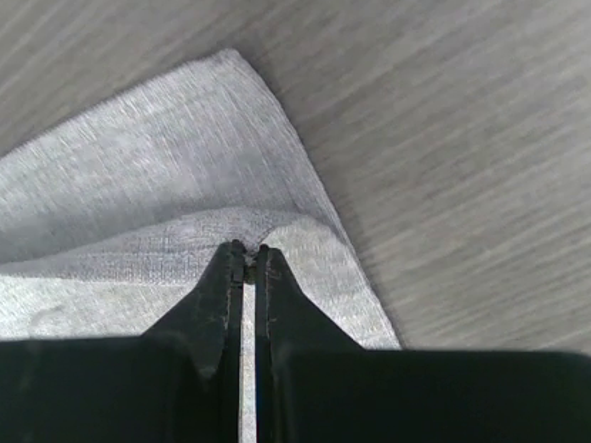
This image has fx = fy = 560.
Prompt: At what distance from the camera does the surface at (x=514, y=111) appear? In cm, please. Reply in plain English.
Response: In this image, the depth of the surface at (x=514, y=111) is roughly 15.1 cm.

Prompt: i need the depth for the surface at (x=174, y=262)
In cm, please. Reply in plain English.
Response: Along the camera's viewing axis, the surface at (x=174, y=262) is 18.3 cm out.

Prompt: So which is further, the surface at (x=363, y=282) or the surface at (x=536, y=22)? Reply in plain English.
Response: In this photo, of the surface at (x=363, y=282) and the surface at (x=536, y=22), the more distant one is the surface at (x=363, y=282).

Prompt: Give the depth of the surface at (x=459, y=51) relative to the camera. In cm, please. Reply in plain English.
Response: Along the camera's viewing axis, the surface at (x=459, y=51) is 14.8 cm out.

